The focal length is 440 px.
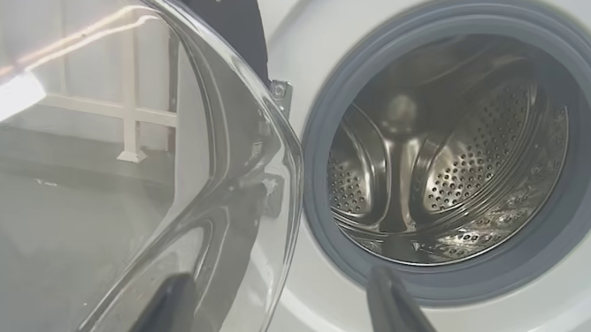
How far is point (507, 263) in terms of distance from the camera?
1.606 feet

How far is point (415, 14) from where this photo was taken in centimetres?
39.2

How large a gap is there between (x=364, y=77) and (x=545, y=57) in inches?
6.32

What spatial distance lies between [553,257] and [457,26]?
276 mm

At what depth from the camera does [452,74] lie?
414mm

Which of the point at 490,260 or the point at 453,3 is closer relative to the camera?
the point at 453,3

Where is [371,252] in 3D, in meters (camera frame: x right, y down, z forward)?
(0.085, 0.097, 0.488)

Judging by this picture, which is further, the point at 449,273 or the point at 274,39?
the point at 449,273

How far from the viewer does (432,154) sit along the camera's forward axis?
460 millimetres

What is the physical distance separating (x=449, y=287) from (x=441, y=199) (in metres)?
0.109

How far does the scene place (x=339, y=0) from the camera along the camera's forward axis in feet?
1.277

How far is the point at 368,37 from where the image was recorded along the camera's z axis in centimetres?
40.3

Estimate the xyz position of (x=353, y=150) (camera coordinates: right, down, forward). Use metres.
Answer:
(0.058, -0.015, 0.447)

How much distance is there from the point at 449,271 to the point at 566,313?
145 millimetres

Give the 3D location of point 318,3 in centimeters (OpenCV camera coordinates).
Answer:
(1.9, -14.1, 39.1)

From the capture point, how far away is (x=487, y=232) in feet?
1.596

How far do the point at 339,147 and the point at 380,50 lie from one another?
0.322 feet

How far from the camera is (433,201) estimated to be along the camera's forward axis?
48.1cm

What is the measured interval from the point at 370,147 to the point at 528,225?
0.654ft

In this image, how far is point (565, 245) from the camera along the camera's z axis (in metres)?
0.468
